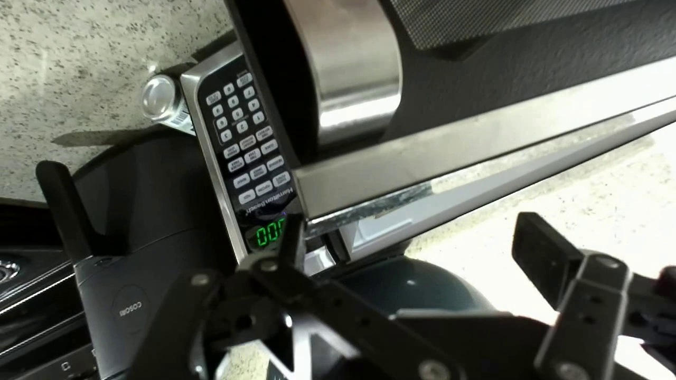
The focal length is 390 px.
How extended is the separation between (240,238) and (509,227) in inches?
16.88

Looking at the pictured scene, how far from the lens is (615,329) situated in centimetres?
8.4

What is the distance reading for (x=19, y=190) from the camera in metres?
0.532

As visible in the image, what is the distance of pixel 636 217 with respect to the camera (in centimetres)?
55.7

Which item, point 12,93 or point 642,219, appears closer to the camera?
point 12,93

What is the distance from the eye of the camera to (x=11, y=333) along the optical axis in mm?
740

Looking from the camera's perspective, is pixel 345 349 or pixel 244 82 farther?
pixel 244 82

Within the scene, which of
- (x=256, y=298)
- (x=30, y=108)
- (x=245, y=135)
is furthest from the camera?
(x=30, y=108)

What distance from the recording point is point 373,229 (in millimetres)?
350

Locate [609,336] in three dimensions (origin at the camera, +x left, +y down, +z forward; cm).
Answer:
(-5.6, 3.1, 8.1)

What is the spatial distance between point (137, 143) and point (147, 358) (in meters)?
0.493

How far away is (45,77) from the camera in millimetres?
383

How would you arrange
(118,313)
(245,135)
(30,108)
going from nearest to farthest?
(245,135)
(30,108)
(118,313)

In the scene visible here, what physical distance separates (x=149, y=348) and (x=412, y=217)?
27.7 cm

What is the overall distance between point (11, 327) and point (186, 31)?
723 mm

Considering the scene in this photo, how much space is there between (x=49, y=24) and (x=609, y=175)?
0.703 m

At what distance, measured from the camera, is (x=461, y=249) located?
0.611 metres

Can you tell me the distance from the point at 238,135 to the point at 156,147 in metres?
0.195

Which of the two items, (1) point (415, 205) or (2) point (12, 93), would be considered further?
(2) point (12, 93)

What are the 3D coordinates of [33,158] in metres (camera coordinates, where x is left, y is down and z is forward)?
(0.383, -0.041, 0.483)

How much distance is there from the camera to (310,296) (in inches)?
3.69

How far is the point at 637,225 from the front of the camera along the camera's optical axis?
0.555m

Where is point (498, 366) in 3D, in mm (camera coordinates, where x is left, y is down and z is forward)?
(-33, 37, 81)
